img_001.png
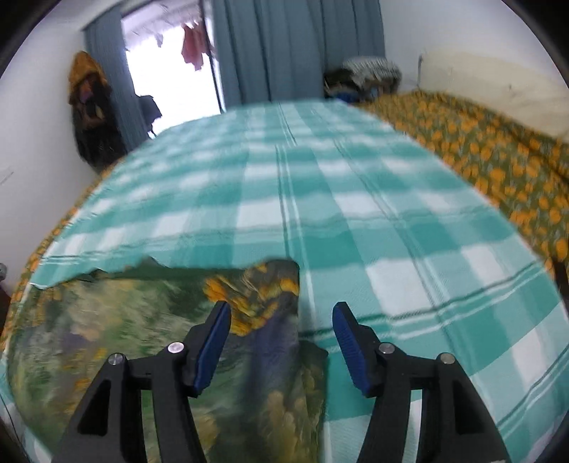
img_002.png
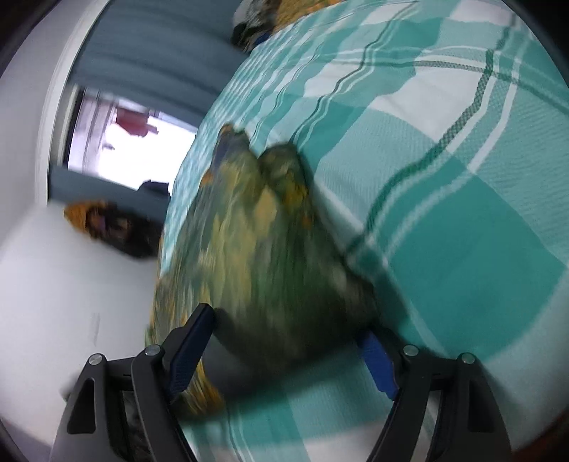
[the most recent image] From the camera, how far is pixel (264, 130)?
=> 13 inches
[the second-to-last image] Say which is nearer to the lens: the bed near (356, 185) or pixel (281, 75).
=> The bed near (356, 185)
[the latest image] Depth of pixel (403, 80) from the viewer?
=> 4 inches
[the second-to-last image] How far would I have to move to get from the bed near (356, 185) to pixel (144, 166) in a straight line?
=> 29 inches
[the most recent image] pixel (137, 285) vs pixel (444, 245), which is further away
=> Pixel (137, 285)
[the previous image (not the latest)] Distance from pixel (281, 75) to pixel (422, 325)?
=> 88 inches
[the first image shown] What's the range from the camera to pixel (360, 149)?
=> 22 inches
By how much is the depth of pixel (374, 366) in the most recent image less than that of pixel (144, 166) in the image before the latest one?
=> 24 inches
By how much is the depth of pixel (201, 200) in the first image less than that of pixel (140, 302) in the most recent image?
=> 63 inches
